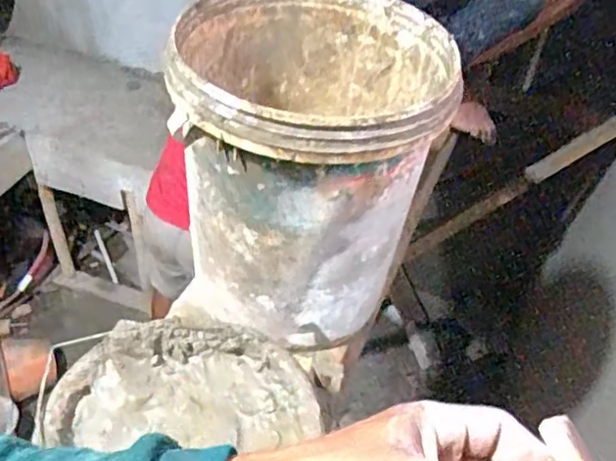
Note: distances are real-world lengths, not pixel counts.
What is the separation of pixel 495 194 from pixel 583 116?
27.1 cm

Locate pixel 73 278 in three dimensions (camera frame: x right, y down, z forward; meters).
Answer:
(-0.963, 0.197, 2.524)

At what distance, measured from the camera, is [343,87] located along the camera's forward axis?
82.1 centimetres

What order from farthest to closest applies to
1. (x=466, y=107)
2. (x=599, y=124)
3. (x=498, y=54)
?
1. (x=599, y=124)
2. (x=466, y=107)
3. (x=498, y=54)

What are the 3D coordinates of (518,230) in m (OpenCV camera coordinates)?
(0.533, 0.000, 1.581)

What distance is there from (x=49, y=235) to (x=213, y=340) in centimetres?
220.6

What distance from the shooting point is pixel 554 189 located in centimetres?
152.8

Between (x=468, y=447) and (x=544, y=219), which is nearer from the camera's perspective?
(x=468, y=447)

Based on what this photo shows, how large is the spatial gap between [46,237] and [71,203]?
0.883ft

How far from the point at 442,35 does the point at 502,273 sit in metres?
1.040

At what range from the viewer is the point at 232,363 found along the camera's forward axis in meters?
0.631

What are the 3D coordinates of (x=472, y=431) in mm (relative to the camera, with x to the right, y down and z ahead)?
(78, 95, 296)

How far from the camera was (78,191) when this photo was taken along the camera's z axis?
2.389m

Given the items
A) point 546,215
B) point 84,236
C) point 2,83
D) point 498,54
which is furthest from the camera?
point 84,236

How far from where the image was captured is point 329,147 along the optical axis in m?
0.555

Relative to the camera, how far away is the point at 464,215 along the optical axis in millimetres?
1587

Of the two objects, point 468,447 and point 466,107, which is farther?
point 466,107

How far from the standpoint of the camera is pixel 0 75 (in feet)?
7.637

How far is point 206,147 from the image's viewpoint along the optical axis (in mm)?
626

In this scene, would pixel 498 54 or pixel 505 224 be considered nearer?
pixel 498 54

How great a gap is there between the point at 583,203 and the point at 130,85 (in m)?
1.727

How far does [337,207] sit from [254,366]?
18.2 centimetres

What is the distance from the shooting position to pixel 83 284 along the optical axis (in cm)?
252.7
